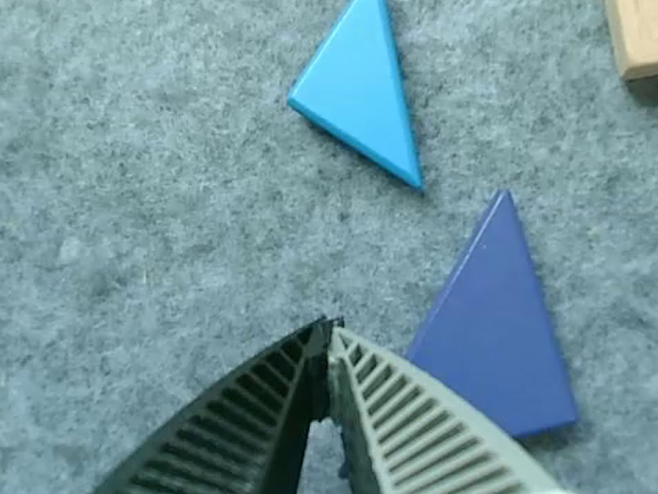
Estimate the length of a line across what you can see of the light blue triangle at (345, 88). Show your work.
True size ≈ 2.4 cm
Edges: (287, 100), (401, 77)
Size in pixels = √((401 − 287)² + (100 − 77)²) = 116 px
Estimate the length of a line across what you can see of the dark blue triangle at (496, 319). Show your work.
True size ≈ 2.7 cm
Edges: (409, 348), (545, 304)
Size in pixels = √((545 − 409)² + (348 − 304)²) = 143 px
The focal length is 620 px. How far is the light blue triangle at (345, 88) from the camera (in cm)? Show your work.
Distance from the camera = focal length × true size / size in pixels = 620 × 2.4 / 116 = 12.8 cm
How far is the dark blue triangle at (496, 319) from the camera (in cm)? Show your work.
Distance from the camera = focal length × true size / size in pixels = 620 × 2.7 / 143 = 11.7 cm
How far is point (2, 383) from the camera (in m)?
0.15
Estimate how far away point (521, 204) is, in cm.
12.9
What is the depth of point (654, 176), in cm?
12.4
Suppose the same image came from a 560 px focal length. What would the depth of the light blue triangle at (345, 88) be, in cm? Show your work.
Distance from the camera = focal length × true size / size in pixels = 560 × 2.4 / 116 = 11.6 cm
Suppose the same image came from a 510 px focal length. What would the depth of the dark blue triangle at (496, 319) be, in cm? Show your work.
Distance from the camera = focal length × true size / size in pixels = 510 × 2.7 / 143 = 9.6 cm
